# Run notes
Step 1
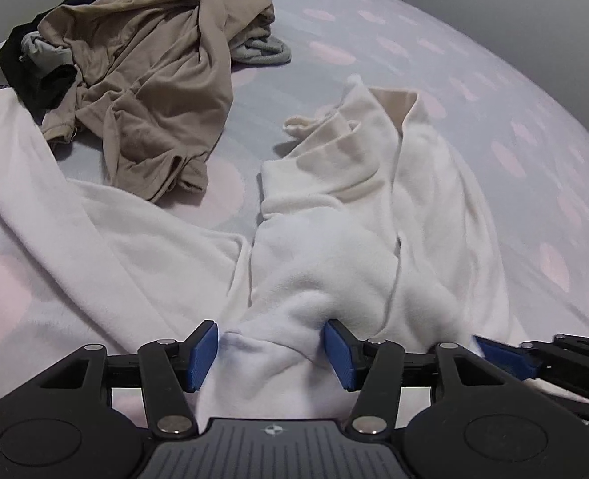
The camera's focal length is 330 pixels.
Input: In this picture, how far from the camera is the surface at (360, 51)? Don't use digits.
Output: Forty-seven centimetres
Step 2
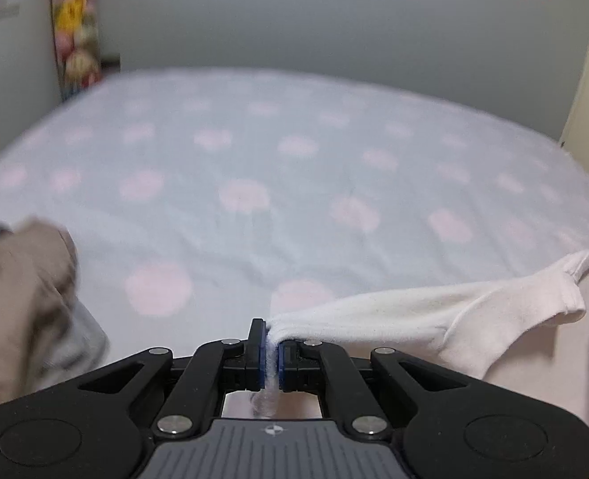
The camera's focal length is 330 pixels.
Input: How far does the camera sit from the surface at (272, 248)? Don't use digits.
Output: Thirty-seven centimetres
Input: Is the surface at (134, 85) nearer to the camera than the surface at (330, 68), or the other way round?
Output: The surface at (134, 85)
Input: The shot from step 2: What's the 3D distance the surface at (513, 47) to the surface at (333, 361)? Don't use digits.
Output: Two hundred fourteen centimetres
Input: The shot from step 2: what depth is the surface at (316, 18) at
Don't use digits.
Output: One hundred forty centimetres
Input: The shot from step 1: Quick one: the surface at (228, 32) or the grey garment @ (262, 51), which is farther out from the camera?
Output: The grey garment @ (262, 51)
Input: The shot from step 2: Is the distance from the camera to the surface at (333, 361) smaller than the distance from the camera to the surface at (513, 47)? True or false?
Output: True
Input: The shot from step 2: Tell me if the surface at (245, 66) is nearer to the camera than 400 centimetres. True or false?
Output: True
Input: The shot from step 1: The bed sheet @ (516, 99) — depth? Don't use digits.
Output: Sixty-four centimetres
